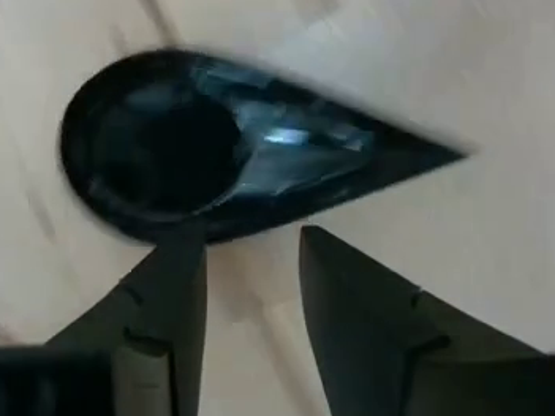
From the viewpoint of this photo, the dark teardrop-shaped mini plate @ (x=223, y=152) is 14cm away.
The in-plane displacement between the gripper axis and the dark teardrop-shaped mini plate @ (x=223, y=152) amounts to 1cm left and 1cm up.
